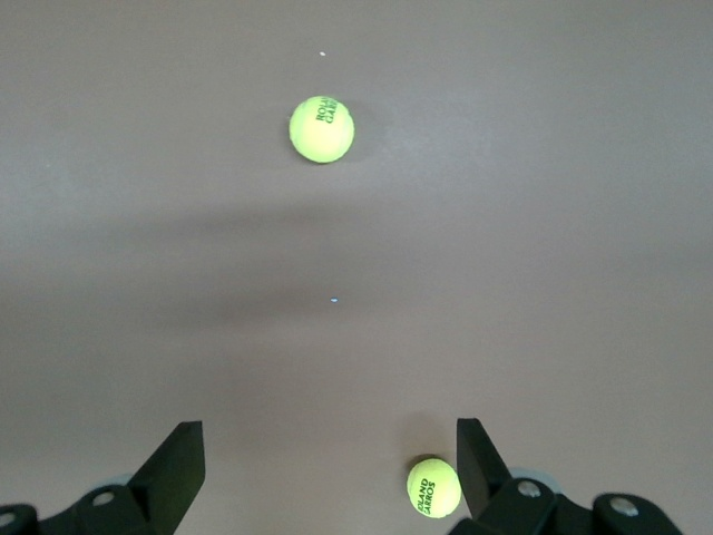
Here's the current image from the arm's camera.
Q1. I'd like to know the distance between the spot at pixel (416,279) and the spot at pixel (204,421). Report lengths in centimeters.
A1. 33.1 cm

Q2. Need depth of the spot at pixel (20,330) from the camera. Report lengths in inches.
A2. 20.8 in

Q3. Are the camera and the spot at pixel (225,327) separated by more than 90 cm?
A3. no

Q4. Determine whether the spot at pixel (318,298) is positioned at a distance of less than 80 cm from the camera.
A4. yes

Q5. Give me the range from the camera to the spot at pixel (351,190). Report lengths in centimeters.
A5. 50.5 cm

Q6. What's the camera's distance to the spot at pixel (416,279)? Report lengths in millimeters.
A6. 529 mm

